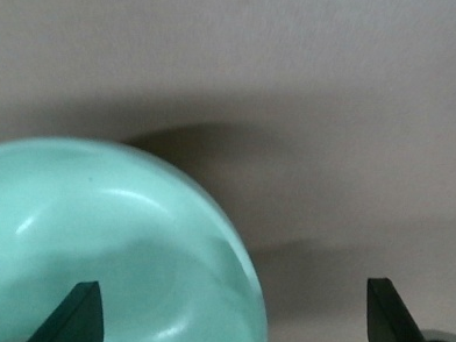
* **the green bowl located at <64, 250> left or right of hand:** left
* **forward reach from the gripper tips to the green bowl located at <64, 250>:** 1.0 inches
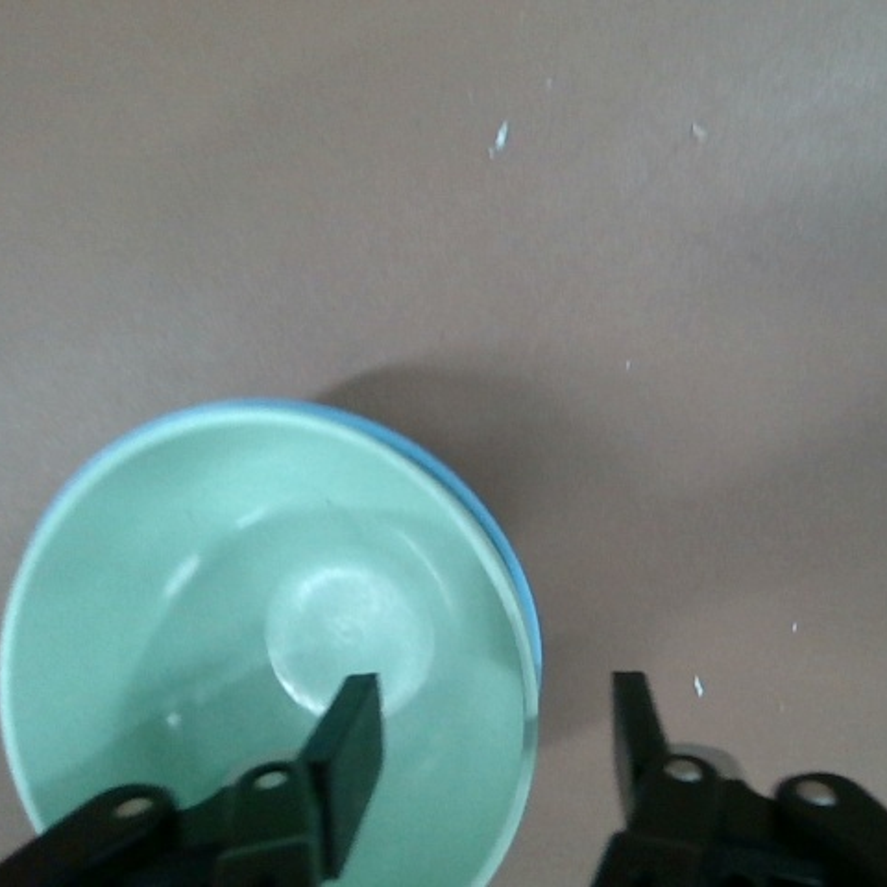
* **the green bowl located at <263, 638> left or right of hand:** left
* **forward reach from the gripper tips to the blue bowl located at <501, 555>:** 0.5 inches
